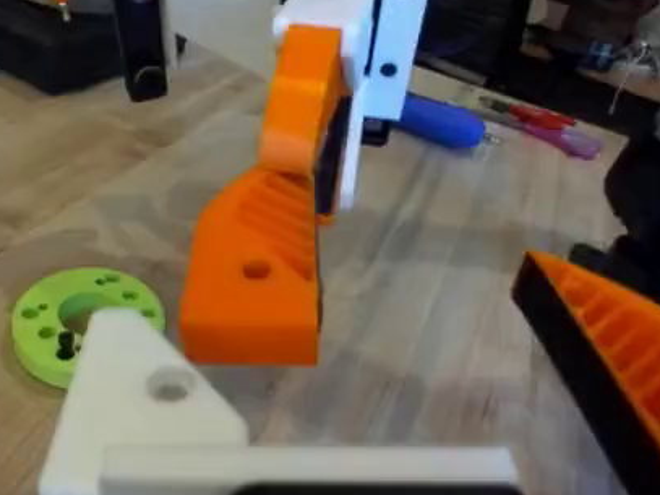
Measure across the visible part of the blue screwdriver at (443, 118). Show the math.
Real span ≈ 4.6 cm
Opposite edges: (434, 142), (449, 104)
Span in pixels = √((449 − 434)² + (142 − 104)²) = 41 px
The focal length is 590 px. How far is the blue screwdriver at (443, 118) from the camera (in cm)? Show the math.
Depth = focal length × real span / span in pixels = 590 × 4.6 / 41 = 66.2 cm
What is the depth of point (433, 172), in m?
0.638
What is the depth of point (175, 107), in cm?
64.9
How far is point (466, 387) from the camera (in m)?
0.391
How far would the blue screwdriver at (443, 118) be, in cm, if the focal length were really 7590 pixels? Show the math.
Depth = focal length × real span / span in pixels = 7590 × 4.6 / 41 = 851.6 cm
